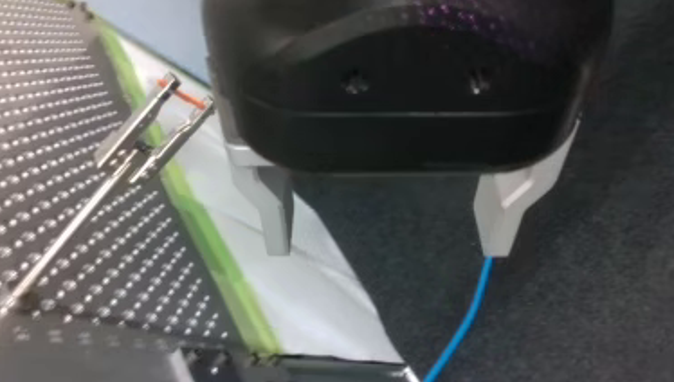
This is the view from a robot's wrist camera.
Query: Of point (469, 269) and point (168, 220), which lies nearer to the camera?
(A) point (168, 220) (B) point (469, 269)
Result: (A)
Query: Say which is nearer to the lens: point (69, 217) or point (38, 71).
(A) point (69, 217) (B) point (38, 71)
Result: (A)
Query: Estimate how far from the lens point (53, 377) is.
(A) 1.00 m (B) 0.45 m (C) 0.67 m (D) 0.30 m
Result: (D)
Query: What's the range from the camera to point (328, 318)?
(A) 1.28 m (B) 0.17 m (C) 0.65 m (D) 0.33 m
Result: (C)
